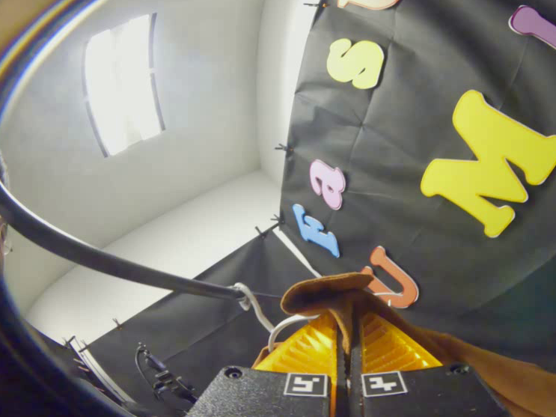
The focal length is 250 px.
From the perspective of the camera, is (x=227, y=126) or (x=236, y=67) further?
(x=227, y=126)

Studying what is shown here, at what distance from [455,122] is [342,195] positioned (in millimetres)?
586

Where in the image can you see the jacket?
(523, 385)

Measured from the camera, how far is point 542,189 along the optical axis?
0.278 metres

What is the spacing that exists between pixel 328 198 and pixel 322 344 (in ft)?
3.288

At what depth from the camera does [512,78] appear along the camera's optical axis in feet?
0.818

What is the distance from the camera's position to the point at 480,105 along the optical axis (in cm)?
35.7

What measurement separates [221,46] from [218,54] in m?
0.084

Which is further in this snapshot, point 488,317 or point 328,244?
point 328,244

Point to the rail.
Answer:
(89,254)

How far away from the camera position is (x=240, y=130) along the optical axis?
2407 mm

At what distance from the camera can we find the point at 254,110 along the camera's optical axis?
2307 mm

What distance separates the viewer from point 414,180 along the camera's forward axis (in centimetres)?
63.0

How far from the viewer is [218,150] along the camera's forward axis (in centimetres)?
244.5

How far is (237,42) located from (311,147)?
162.3 centimetres

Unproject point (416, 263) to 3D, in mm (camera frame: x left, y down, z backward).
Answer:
(-474, 223, -714)

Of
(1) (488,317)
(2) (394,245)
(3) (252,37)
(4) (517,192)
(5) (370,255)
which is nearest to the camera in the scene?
(4) (517,192)

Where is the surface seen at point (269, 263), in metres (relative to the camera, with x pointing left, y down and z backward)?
(0.062, 0.384, -1.449)

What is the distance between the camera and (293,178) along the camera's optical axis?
128.6cm
